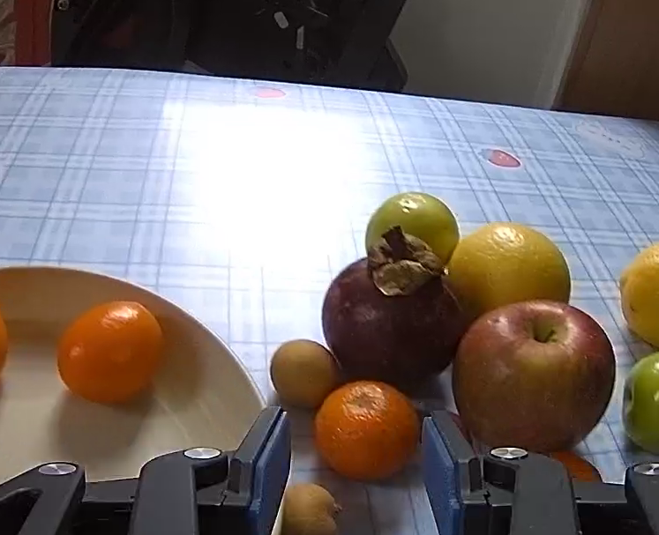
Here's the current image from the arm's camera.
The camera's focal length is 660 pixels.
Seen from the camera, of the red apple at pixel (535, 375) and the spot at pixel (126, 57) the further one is the spot at pixel (126, 57).
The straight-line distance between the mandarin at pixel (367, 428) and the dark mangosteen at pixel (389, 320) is 4.4 cm.
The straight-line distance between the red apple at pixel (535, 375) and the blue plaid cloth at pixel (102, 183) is 26.1 cm.
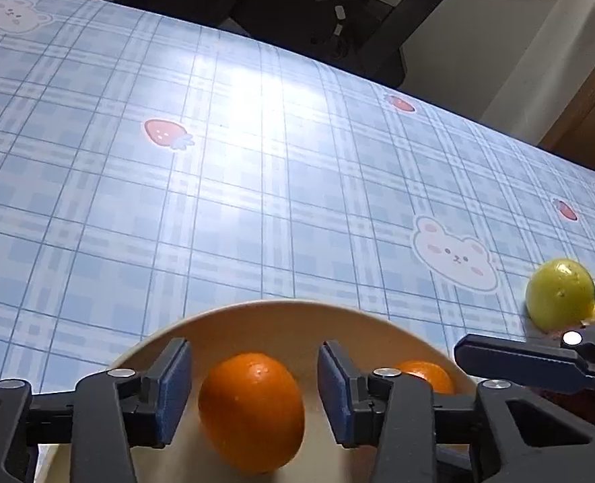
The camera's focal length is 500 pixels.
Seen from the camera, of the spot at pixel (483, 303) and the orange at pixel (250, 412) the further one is the spot at pixel (483, 303).
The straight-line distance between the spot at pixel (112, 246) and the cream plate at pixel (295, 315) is 8.8 cm.
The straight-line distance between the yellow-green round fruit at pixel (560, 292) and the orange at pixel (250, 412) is 21.9 cm.
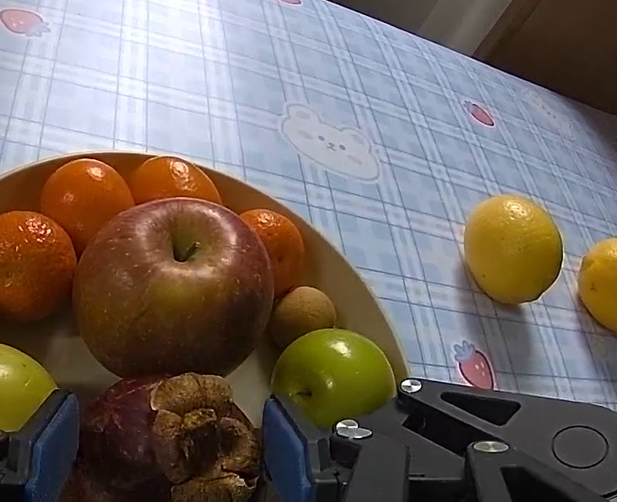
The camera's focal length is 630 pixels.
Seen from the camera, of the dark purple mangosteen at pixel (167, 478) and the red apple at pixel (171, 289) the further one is the red apple.
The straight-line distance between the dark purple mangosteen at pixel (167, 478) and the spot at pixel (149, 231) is 8.1 cm.
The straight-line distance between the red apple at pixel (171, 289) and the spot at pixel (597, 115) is 65.0 cm.
